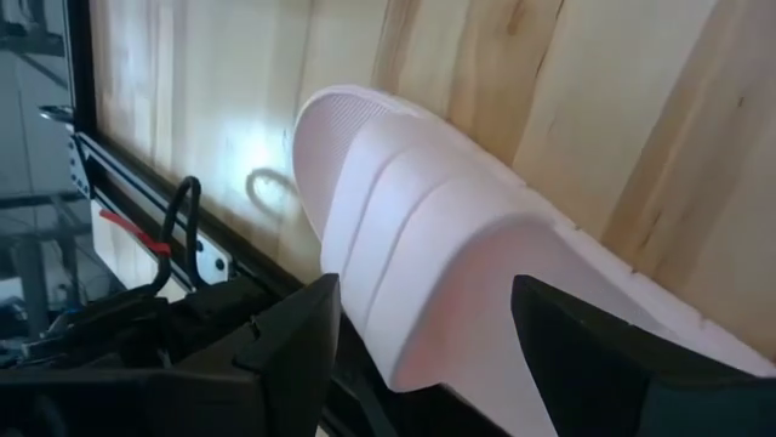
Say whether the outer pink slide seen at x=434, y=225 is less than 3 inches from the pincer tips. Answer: Yes.
